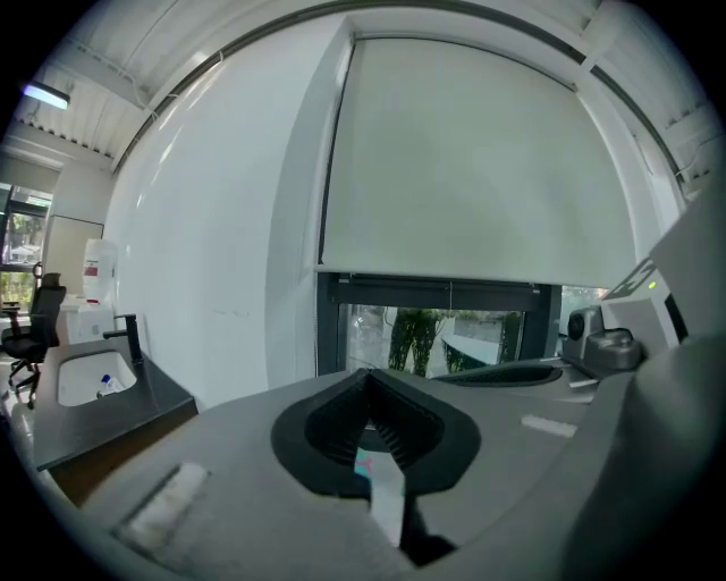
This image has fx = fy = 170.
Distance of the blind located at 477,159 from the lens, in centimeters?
39.7 centimeters
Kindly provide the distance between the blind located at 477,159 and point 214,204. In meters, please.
0.728 meters
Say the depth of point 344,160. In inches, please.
17.6 inches
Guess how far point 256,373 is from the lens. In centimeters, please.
27.7 centimeters
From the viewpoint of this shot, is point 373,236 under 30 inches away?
Yes
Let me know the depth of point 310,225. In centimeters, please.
42.5 centimeters
